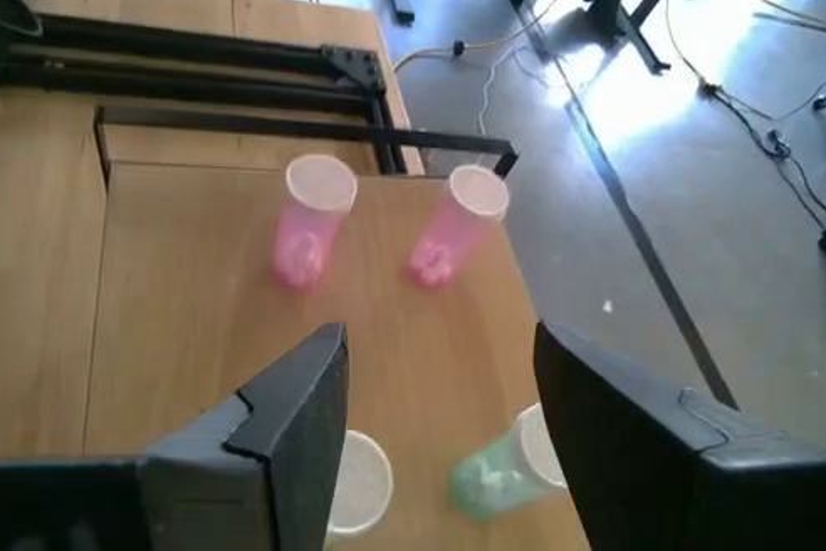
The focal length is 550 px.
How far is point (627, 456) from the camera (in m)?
0.07
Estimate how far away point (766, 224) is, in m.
2.18
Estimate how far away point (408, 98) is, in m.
1.94
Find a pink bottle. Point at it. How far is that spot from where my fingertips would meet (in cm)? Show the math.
Where the fingertips would meet: pixel (452, 342), depth ≈ 10.9 cm
Pink bottle: pixel (475, 199), depth ≈ 21.6 cm
Forward = object depth − fingertip depth = 21.6 − 10.9 = 10.7 cm
Right of the fingertips ≈ 2.0 cm
Down from the fingertips ≈ -3.8 cm
Distance = √(forward² + right² + down²) = √(10.7² + 2.0² + (-3.8)²) = 11.5 cm
